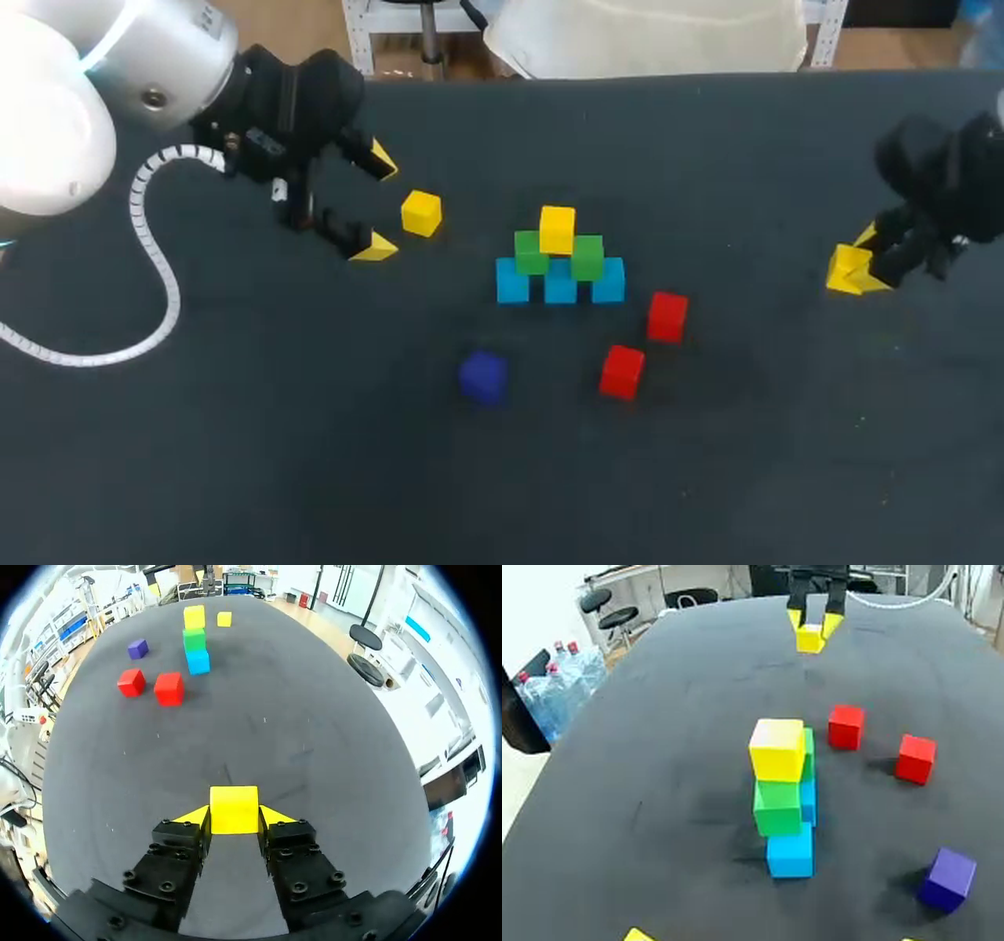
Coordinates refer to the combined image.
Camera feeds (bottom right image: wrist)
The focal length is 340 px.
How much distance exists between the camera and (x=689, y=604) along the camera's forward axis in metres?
1.713

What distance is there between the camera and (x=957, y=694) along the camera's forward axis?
1.250 ft

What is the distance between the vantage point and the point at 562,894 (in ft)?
0.826

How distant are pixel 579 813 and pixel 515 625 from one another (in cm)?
227.9

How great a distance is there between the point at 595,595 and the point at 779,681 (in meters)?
2.429

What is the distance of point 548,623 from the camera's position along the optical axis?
6.863 feet

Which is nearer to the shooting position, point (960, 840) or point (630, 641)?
point (960, 840)

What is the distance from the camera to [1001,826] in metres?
0.234

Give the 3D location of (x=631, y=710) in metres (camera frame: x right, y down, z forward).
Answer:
(-0.169, -0.065, 0.455)

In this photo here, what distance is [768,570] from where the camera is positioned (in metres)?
2.274

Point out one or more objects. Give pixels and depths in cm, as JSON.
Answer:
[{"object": "light-blue cubes", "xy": [791, 853], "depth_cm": 21.8}]

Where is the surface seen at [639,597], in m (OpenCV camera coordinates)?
(-1.152, -1.637, 3.094)

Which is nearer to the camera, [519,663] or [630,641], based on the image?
[519,663]

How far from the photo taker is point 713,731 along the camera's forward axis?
0.381 meters

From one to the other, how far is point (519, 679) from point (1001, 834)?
2.316m

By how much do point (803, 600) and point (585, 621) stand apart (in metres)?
2.730

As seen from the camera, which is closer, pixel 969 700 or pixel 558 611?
pixel 969 700

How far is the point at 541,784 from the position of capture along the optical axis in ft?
1.239
